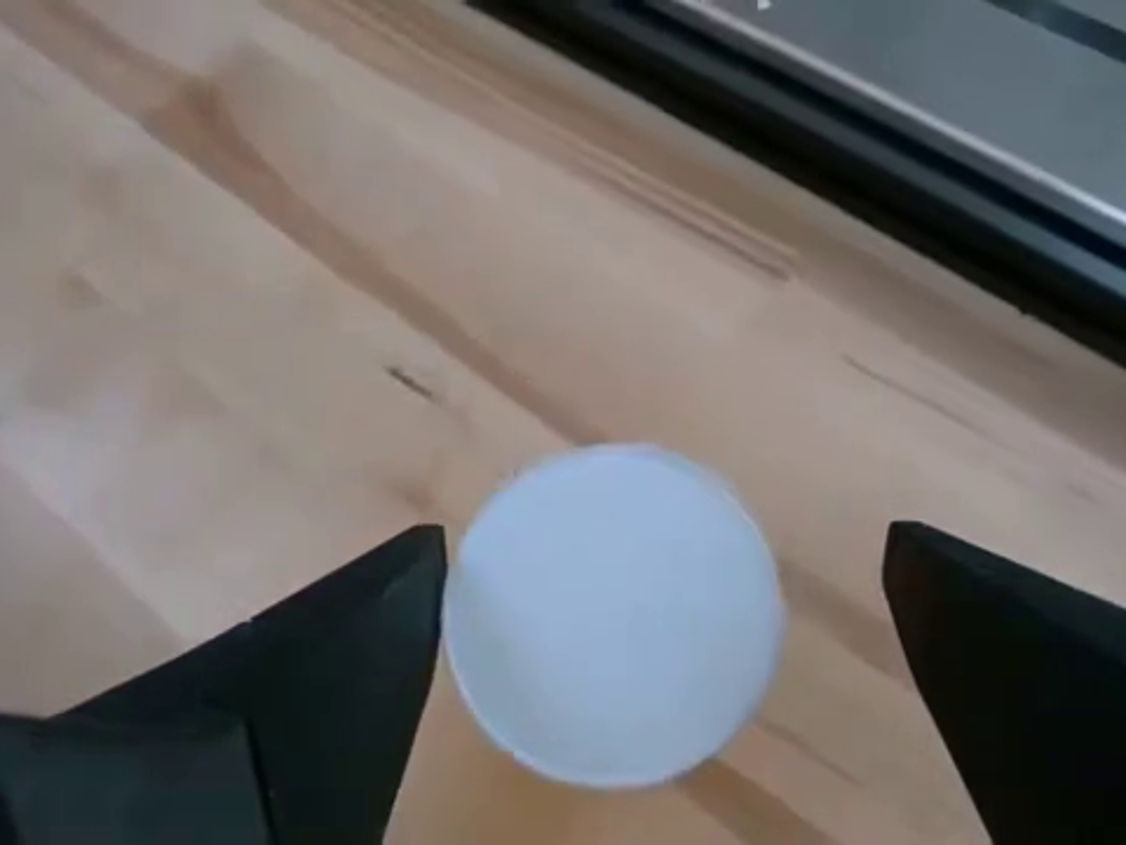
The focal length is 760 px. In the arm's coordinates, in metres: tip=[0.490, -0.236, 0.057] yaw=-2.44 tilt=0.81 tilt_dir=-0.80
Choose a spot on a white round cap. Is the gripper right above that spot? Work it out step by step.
White round cap: pixel (613, 606)
Going straight down, the gripper lands at: (678, 551)
Gap right in the picture: about -0.009 m
Gap up in the picture: about -0.009 m
Picture right, in the arm's axes = (cos(yaw), sin(yaw)) = (cos(-2.44), sin(-2.44)) = (-0.764, -0.645)
Picture up, in the arm's axes = (-sin(yaw), cos(yaw)) = (0.645, -0.764)
Move = gap right * picture right + gap up * picture up = -0.009 * (-0.764, -0.645) + (-0.009) * (0.645, -0.764) = (0.001, 0.013) m
Goal = tip + move = (0.490, -0.236) + (0.001, 0.013) = (0.491, -0.223) m
Length of the move = sqrt(0.001^2 + 0.013^2) = 0.013 m
Lined up (within 0.02 m)? 0.013 < 0.02, so yes
